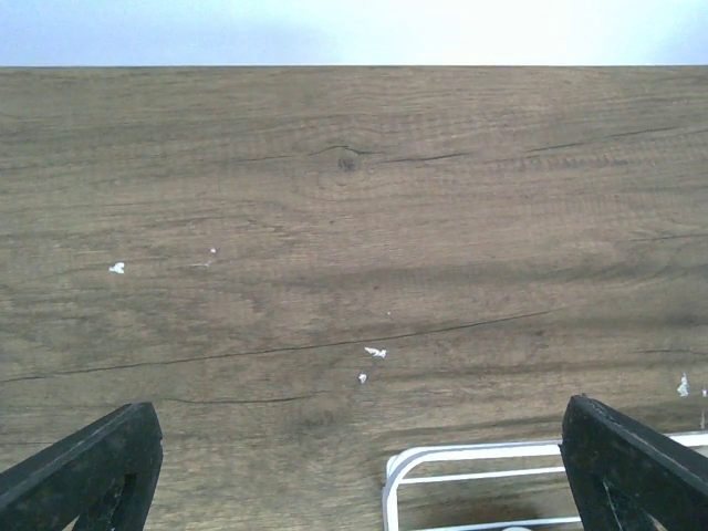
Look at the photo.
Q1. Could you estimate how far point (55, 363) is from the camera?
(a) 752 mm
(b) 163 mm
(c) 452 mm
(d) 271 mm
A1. d

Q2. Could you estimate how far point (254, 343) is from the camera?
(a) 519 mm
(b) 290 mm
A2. b

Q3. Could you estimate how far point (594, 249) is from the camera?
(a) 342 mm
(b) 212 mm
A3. a

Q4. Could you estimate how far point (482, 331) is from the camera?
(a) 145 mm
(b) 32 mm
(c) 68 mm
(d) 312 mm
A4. d

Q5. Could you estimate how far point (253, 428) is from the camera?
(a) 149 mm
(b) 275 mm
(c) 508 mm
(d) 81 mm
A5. b

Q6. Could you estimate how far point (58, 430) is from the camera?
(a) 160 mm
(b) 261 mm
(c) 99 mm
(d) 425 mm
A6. b

